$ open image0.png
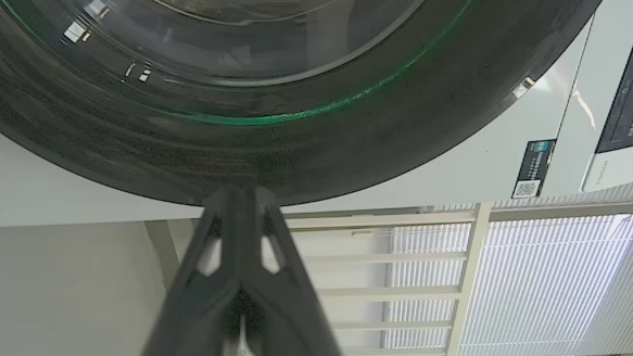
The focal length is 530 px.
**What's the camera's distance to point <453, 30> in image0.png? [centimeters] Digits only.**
39.5

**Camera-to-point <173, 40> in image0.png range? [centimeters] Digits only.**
43.0

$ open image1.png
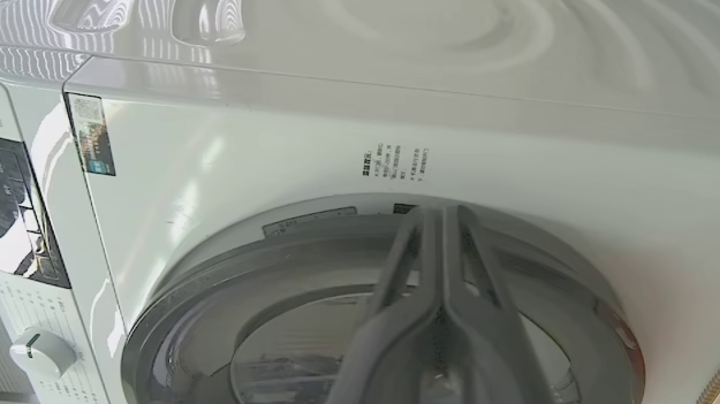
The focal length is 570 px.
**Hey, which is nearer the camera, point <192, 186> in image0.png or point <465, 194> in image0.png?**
point <192, 186> in image0.png

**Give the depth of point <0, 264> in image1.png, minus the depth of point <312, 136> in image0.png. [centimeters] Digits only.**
8.5

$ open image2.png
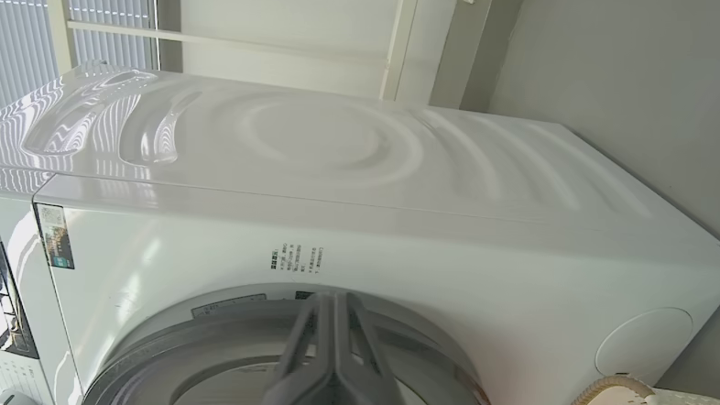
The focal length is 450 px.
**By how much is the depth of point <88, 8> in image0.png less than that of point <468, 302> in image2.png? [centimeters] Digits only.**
6.7

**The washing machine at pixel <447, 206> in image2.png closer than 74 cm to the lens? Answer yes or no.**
yes

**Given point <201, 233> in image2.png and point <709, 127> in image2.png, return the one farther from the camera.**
point <709, 127> in image2.png

